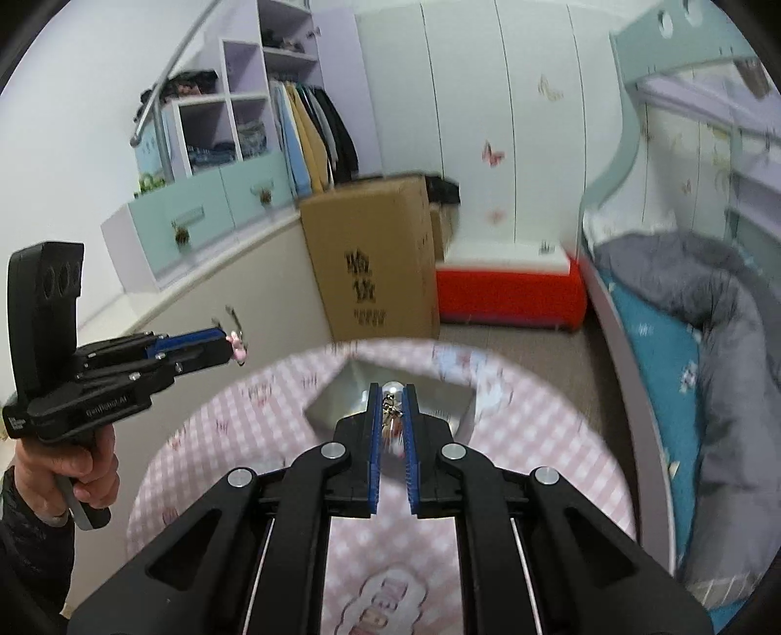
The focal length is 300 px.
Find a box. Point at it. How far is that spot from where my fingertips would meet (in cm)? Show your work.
Where the fingertips would meet: at (392, 401), depth: about 12.9 cm
Box: at (443, 215), depth: about 141.6 cm
Forward = object depth - fingertip depth = 141.6 - 12.9 = 128.7 cm
Right of the fingertips: about 26.5 cm
Down from the fingertips: about -54.5 cm
Straight-line distance = sqrt(forward^2 + right^2 + down^2) = sqrt(128.7^2 + 26.5^2 + (-54.5)^2) = 142.3 cm
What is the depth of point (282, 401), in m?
0.38
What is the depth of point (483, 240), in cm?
162.5
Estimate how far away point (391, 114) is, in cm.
137.1
